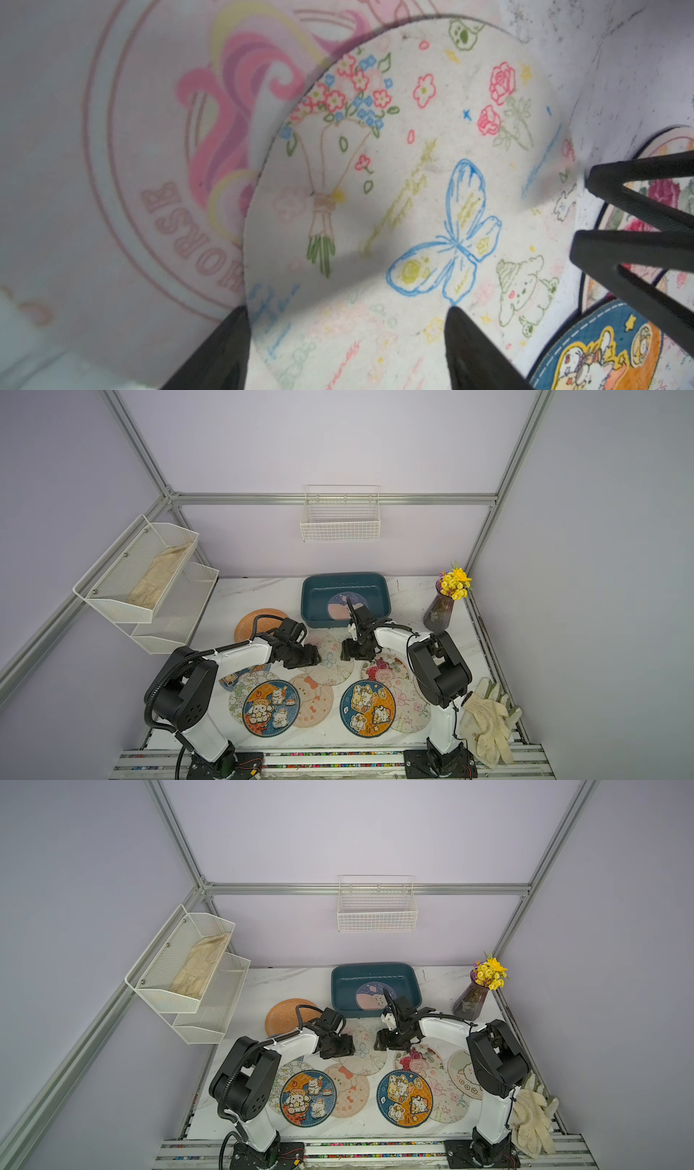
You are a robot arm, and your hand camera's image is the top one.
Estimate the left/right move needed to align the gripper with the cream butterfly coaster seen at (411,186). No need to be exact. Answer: Something like 24mm to the right.
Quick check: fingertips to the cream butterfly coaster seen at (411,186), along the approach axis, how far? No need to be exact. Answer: 36mm more.
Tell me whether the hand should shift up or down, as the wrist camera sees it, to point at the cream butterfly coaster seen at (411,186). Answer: Up, in the image.
